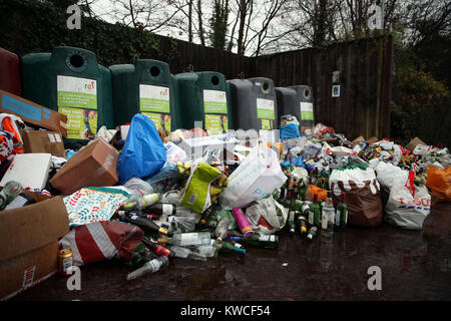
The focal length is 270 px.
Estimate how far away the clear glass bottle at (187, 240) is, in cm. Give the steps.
Edges: (168, 240), (211, 238)
True size ≈ 30.1 cm
Size in pixels = √((211 - 168)² + (240 - 238)²) = 43 px
Distance = focal length · true size / size in pixels = 270 · 30.1 / 43 = 189.0 cm
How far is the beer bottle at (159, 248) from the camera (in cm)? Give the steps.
Edges: (142, 239), (173, 256)
True size ≈ 23.5 cm
Size in pixels = √((173 - 142)² + (256 - 239)²) = 35 px
Distance = focal length · true size / size in pixels = 270 · 23.5 / 35 = 181.3 cm
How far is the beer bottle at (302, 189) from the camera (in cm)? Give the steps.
Edges: (302, 179), (299, 200)
True size ≈ 21.0 cm
Size in pixels = √((302 - 299)² + (200 - 179)²) = 21 px
Distance = focal length · true size / size in pixels = 270 · 21.0 / 21 = 270.0 cm
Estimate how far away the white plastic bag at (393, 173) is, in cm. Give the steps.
Edges: (375, 167), (406, 180)
True size ≈ 34.6 cm
Size in pixels = √((406 - 375)² + (180 - 167)²) = 34 px
Distance = focal length · true size / size in pixels = 270 · 34.6 / 34 = 274.8 cm
